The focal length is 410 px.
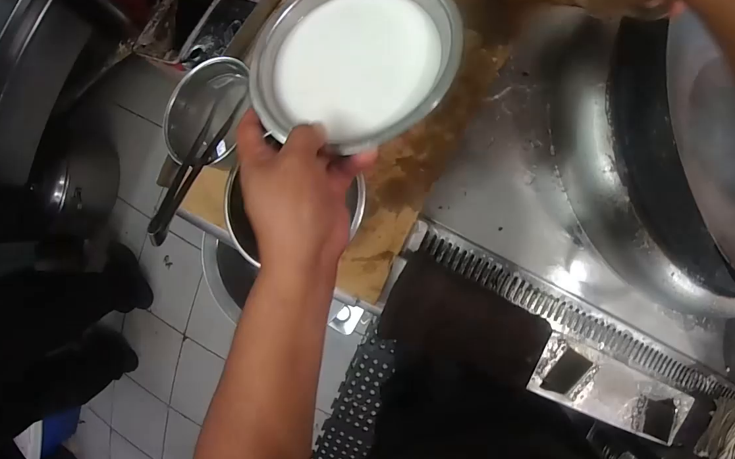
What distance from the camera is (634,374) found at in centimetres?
42.3

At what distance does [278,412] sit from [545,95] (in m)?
0.472

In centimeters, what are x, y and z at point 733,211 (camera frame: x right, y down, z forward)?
(36.0, -3.3, 28.8)

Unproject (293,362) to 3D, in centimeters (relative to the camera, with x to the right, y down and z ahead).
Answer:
(-5.2, 8.3, 25.6)

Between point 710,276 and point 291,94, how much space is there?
0.494 meters

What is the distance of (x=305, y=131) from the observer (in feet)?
0.897

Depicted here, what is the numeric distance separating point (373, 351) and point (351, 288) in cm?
81.9

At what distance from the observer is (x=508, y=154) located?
1.592 ft

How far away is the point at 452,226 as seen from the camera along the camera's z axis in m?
0.497

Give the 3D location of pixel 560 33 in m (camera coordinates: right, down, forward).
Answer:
(0.239, -0.282, 0.469)

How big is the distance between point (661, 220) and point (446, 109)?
0.276 meters

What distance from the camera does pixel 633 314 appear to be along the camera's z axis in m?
0.456

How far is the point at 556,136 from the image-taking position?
0.478m

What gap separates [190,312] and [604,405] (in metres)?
1.253

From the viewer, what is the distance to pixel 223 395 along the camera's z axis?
254 mm

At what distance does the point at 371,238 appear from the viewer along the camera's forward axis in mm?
450

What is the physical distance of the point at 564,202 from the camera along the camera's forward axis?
477mm
